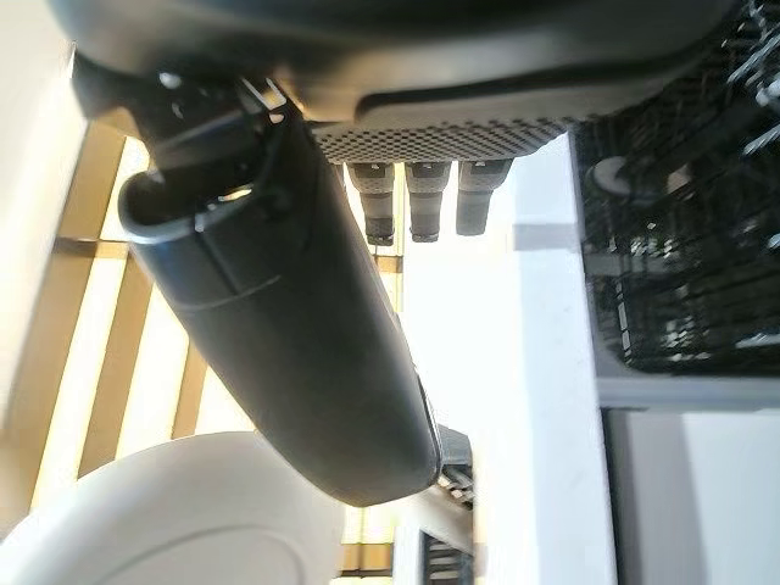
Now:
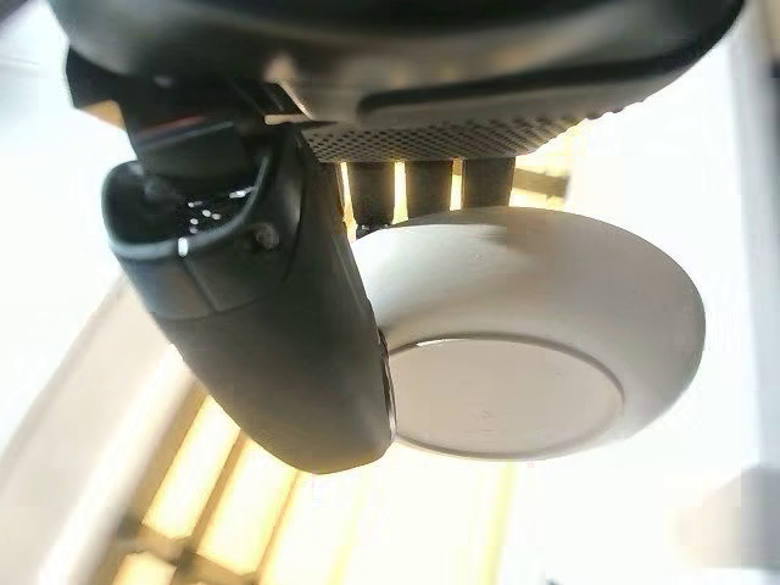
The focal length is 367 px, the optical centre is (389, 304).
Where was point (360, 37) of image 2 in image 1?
on the gripper
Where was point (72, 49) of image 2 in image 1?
on the gripper
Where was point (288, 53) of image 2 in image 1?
on the gripper
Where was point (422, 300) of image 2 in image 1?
out of view
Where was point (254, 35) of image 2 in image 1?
on the gripper
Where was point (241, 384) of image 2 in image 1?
on the gripper
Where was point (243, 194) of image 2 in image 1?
moved
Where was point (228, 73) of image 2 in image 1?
on the gripper
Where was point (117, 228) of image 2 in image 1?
on the gripper
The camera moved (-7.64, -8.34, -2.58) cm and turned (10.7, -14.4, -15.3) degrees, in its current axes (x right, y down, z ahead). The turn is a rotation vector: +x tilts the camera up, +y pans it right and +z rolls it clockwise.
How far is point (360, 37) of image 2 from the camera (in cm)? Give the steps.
Same point in image 1: it moves with the camera, so can't triangulate
Depth: about 4.1 cm
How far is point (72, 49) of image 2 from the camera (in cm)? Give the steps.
Same point in image 1: it moves with the camera, so can't triangulate
Depth: about 4.6 cm
